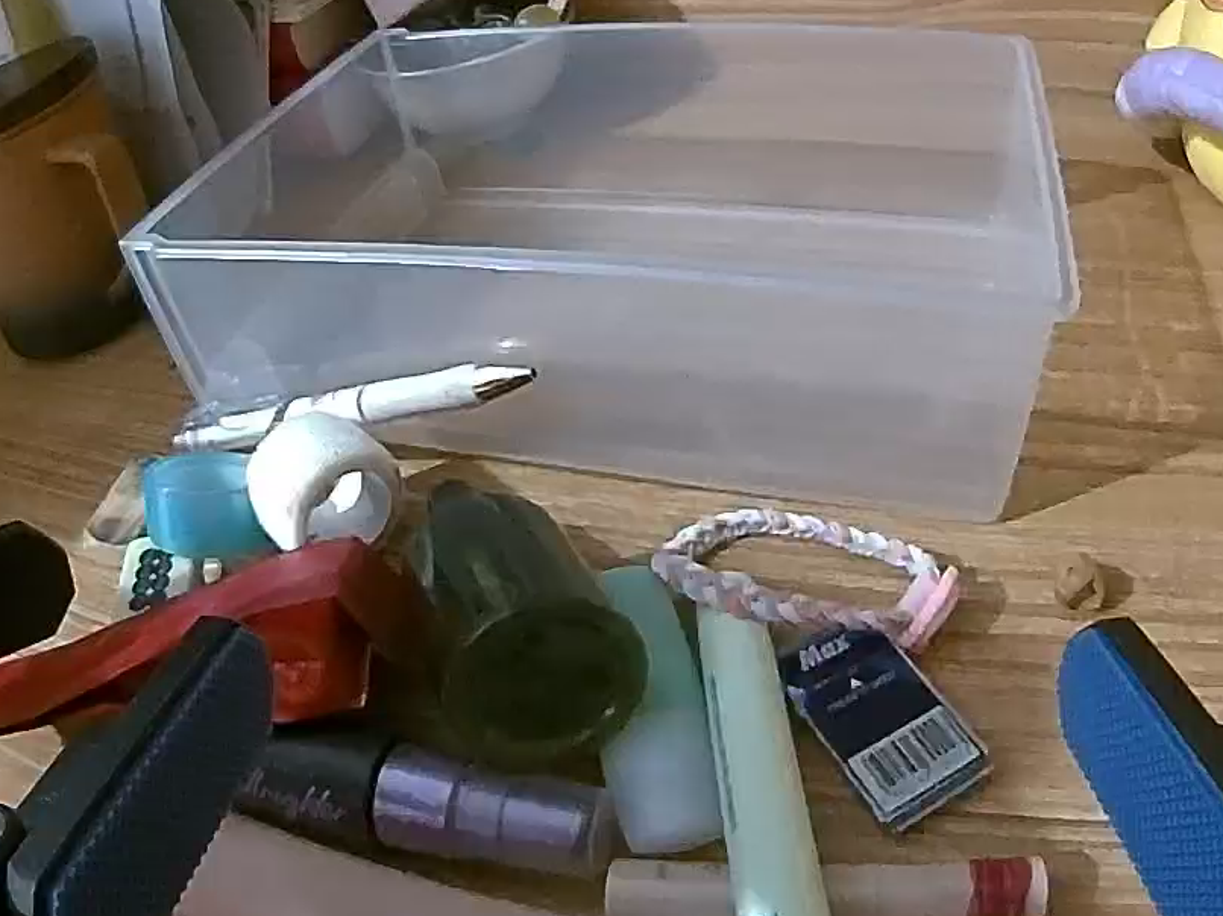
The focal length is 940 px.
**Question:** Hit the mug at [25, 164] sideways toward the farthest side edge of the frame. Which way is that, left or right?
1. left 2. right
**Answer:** 2. right

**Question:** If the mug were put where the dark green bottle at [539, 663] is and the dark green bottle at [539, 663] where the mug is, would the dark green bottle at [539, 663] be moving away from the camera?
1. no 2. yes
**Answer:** 2. yes

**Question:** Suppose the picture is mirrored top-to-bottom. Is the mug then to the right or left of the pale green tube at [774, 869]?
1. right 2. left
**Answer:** 2. left

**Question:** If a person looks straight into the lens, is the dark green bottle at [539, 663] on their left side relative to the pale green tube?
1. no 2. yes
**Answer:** 1. no

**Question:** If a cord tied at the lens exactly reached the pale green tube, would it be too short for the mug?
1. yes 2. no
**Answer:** 1. yes

